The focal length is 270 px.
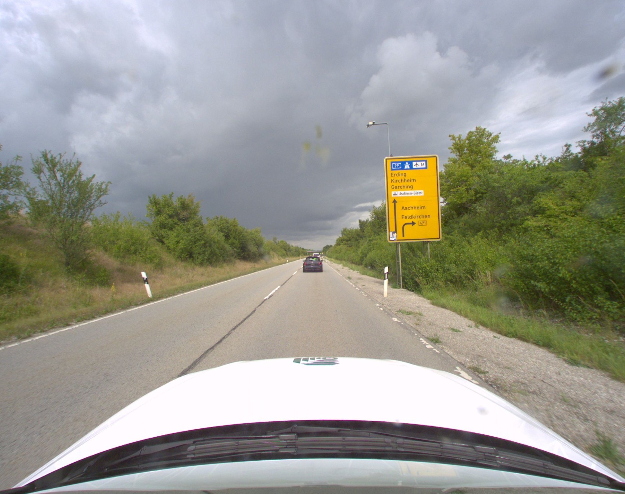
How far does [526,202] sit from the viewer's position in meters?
11.8

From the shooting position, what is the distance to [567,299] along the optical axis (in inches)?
238

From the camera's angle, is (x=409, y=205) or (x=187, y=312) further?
(x=409, y=205)

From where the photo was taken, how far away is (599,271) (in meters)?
5.81

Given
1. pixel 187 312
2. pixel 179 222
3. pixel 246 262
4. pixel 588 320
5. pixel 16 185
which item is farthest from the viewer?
pixel 246 262

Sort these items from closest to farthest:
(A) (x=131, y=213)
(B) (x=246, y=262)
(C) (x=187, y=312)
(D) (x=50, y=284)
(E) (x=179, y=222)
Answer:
1. (C) (x=187, y=312)
2. (D) (x=50, y=284)
3. (A) (x=131, y=213)
4. (E) (x=179, y=222)
5. (B) (x=246, y=262)

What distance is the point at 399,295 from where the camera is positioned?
10.2m

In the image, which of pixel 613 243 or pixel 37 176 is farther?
pixel 37 176

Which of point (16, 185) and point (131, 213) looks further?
point (131, 213)

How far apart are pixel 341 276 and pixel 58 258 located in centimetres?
1482

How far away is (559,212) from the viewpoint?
925cm

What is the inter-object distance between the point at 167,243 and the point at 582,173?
24527 mm

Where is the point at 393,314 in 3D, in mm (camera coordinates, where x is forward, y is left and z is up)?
(6814, -2002, -1660)

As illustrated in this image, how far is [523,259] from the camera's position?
23.9 feet

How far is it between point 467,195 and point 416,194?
5488 millimetres

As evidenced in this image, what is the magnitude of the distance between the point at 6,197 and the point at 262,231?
47373mm

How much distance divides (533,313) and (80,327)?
10.4 metres

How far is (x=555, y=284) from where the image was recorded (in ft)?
20.7

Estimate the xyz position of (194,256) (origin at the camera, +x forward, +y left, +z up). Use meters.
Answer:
(23.75, 10.26, -0.85)

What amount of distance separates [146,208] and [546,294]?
89.8ft

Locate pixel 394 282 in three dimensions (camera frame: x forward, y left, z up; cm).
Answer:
(1498, -446, -193)

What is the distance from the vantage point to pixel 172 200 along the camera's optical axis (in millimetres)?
23934

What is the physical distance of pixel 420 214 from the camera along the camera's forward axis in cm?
1235
